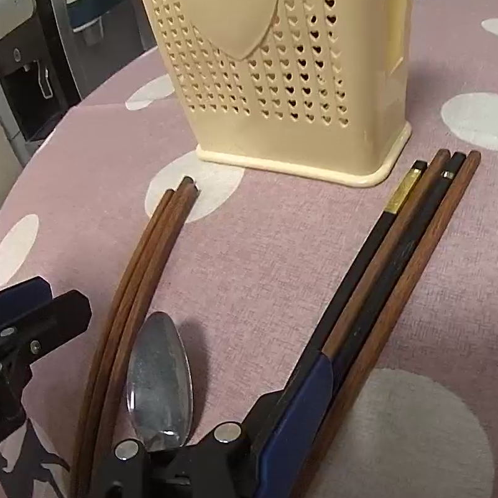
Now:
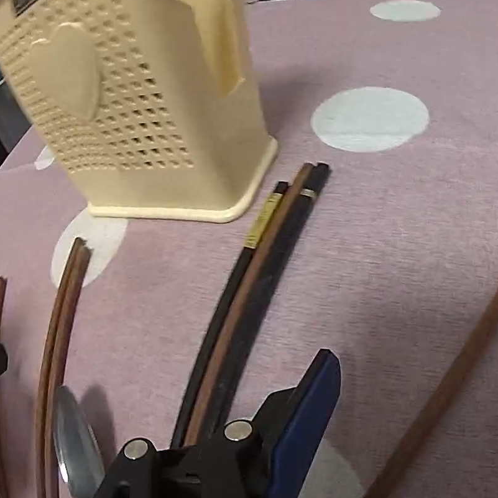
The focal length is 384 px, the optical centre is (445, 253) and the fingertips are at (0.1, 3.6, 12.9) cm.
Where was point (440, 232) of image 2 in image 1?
out of view
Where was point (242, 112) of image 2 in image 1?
[397, 88]
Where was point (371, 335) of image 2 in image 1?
out of view
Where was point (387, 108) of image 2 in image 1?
out of view
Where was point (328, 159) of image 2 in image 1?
[461, 150]
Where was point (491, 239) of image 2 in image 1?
out of view
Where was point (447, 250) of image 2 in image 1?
out of view
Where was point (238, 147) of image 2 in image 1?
[386, 121]
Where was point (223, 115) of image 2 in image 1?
[384, 87]
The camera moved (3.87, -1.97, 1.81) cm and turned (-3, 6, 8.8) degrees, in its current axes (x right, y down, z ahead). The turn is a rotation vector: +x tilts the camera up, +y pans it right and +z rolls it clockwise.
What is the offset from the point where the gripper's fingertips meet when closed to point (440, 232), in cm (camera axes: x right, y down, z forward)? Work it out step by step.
Match in image 1: out of view, so can't triangulate
Depth ≈ 16.8 cm
Right of the camera = (x − centre x) × depth / focal length = (440 − 445) × 16.8 / 384 = -0.2 cm
Down from the camera = (y − centre y) × depth / focal length = (232 − 253) × 16.8 / 384 = -0.9 cm
From the fingertips = (right, down, depth) − fingertips = (-0.2, -0.9, 16.8) − (0.1, 3.6, 12.9) = (-0.3, -4.5, 3.9) cm
Between the fingers? no
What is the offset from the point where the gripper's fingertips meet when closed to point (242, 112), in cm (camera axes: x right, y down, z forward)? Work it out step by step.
Match in image 1: (397, 88)
Lens distortion: too large to triangulate
Depth ≈ 15.2 cm
Right of the camera ≈ -9.4 cm
Down from the camera ≈ -6.6 cm
From the fingertips = (right, down, depth) − fingertips = (-9.4, -6.6, 15.2) − (0.1, 3.6, 12.9) = (-9.5, -10.2, 2.3) cm
Between the fingers? no
